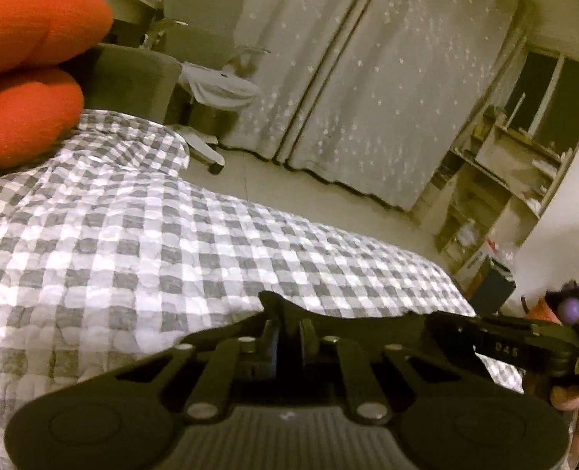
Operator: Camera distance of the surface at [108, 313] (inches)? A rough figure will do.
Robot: It's about 5 inches away.
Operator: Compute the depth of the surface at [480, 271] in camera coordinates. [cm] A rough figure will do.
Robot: Its depth is about 134 centimeters.
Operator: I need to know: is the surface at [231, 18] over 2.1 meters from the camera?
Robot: No.
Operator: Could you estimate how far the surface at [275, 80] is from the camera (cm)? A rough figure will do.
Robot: I'd estimate 153 centimeters.
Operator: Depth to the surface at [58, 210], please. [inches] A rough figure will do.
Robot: Its depth is about 7 inches.
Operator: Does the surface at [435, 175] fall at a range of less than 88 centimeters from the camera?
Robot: No.
